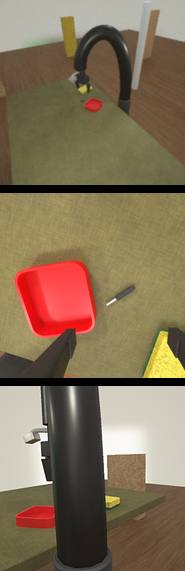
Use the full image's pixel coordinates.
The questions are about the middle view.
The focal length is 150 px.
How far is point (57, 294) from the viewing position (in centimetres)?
23.1

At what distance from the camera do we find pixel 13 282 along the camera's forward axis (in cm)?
23.9

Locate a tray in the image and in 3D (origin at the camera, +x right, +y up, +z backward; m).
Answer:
[57,298], at (-0.052, -0.020, -0.233)

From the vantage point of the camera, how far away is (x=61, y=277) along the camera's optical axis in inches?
8.76

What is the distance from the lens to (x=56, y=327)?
24.7 cm

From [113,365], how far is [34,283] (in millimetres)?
192

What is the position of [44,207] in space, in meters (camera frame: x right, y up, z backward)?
(-0.062, 0.102, -0.202)

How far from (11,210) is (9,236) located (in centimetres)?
3.4

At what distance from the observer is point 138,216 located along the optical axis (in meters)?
0.187

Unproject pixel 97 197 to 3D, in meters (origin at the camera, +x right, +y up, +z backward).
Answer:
(0.007, 0.113, -0.188)

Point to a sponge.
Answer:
[164,359]

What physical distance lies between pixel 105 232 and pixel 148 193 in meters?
0.071

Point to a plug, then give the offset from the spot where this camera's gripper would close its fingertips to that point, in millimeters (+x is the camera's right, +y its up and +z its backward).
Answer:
(122, 294), offset (18, 31, -81)

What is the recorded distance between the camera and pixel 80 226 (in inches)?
7.93

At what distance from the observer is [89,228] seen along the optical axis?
0.657ft

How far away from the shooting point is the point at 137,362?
0.249 metres
